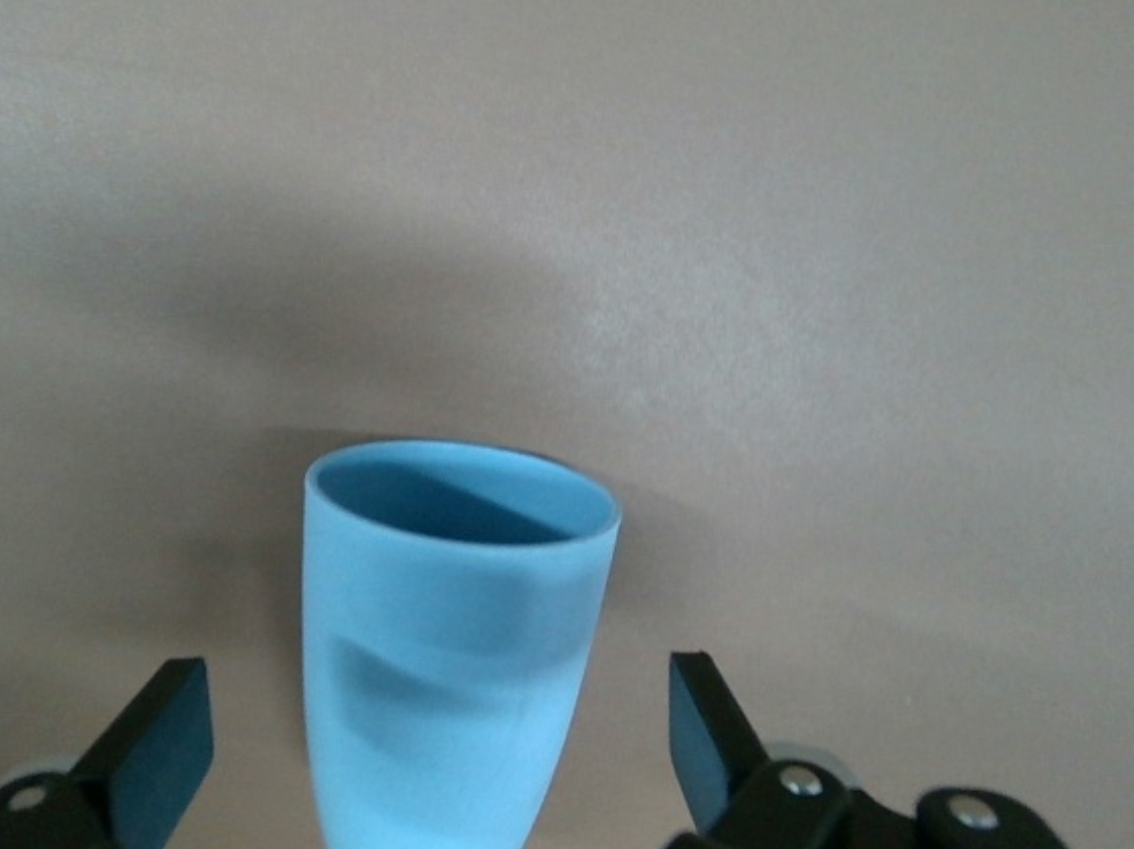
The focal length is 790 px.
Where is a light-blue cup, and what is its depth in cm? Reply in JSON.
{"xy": [457, 558], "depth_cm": 16.5}
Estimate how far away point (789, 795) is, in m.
0.10
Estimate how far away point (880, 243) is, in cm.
22.3
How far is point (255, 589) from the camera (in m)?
0.24
